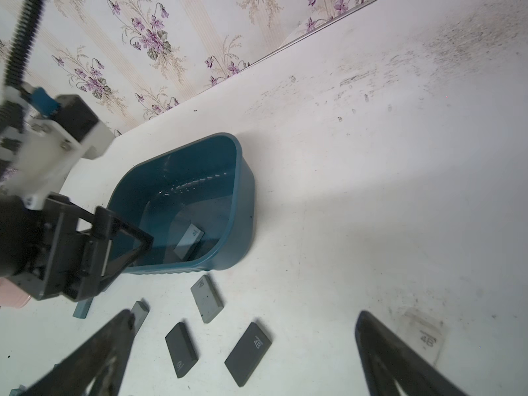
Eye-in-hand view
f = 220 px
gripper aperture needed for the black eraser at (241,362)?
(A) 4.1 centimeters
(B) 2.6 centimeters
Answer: B
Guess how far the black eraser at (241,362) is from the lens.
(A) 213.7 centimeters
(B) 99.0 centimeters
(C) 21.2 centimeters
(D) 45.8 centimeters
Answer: C
